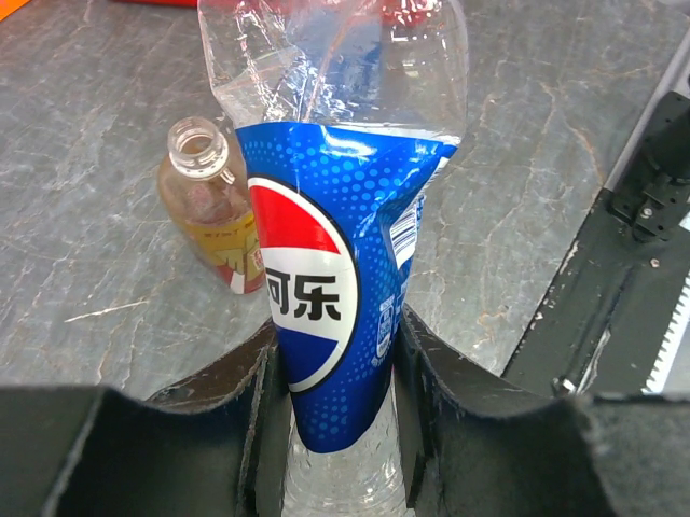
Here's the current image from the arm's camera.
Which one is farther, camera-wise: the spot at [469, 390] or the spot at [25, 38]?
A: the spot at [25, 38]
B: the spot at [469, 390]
A: the spot at [25, 38]
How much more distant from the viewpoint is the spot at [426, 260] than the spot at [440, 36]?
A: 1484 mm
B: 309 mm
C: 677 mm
B: 309 mm
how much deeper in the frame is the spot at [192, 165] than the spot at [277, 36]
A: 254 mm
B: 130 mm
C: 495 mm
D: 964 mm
B: 130 mm
